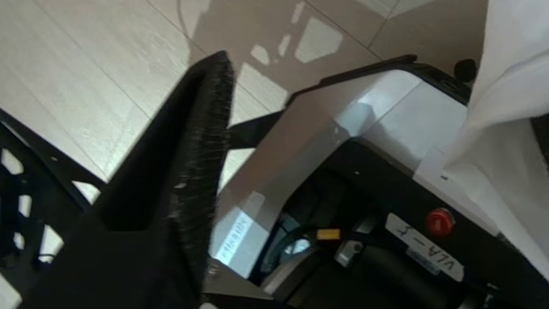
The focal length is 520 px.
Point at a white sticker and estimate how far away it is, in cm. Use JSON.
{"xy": [422, 246], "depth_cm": 52.5}
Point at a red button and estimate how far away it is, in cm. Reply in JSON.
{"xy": [440, 217], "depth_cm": 51.5}
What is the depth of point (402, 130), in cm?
52.7
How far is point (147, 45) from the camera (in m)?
1.07
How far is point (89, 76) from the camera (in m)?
1.19
